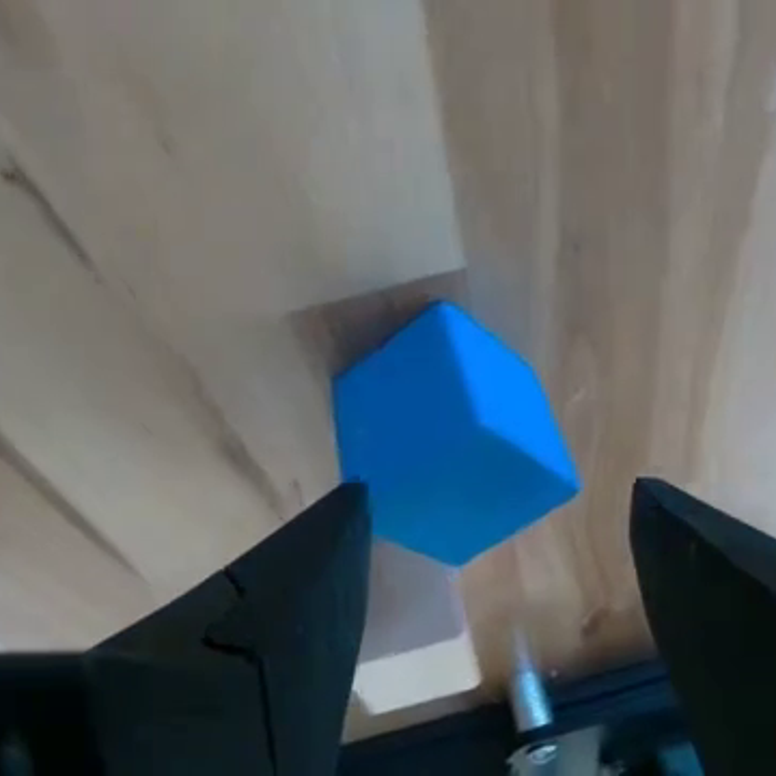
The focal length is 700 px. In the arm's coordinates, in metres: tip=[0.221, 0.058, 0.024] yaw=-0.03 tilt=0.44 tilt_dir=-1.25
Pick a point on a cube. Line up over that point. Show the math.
Cube: at (455, 434)
Where the gripper would land: (505, 485)
Offset right in the image: about -0.008 m
Offset up in the image: about 0.012 m
Image right, in the arm's axes = (cos(yaw), sin(yaw)) = (cos(-0.03), sin(-0.03)) = (1.000, -0.030)
Image up, in the arm's axes = (-sin(yaw), cos(yaw)) = (0.030, 1.000)
Move = offset right * image right + offset up * image up = -0.008 * (1.000, -0.030) + 0.012 * (0.030, 1.000) = (-0.008, 0.012) m
New position = tip + move = (0.221, 0.058) + (-0.008, 0.012) = (0.213, 0.070) m
Distance to move = sqrt((-0.008)^2 + 0.012^2) = 0.014 m
Lined up to begin with (within 0.02 m)? 0.014 < 0.02, so yes
